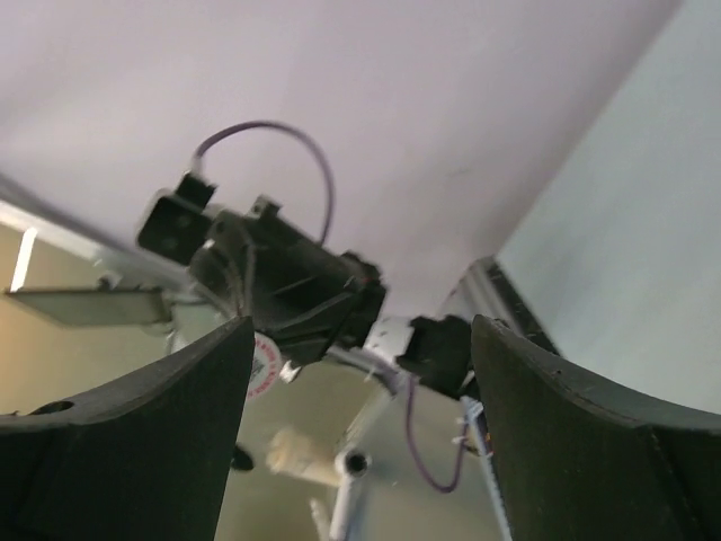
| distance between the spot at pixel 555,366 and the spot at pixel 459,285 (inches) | 29.4 |
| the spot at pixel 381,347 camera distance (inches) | 20.5 |
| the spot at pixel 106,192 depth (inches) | 29.5 |
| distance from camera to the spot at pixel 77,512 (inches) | 2.4 |
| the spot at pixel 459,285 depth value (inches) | 32.7 |
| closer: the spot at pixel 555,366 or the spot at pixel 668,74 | spot at pixel 555,366 |
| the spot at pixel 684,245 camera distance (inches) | 16.4 |
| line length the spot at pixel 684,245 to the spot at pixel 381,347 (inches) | 12.8 |
